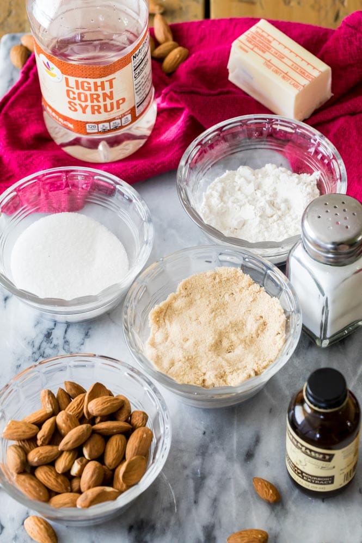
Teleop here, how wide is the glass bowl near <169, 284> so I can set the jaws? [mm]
About 104 mm
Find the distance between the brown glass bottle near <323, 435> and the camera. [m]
About 0.628 m
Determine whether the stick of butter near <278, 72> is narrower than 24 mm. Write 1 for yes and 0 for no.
0
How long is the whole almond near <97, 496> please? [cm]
About 2.2 cm
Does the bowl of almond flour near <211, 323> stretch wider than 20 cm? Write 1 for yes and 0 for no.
0
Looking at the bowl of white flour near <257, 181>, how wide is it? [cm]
About 10.4 cm
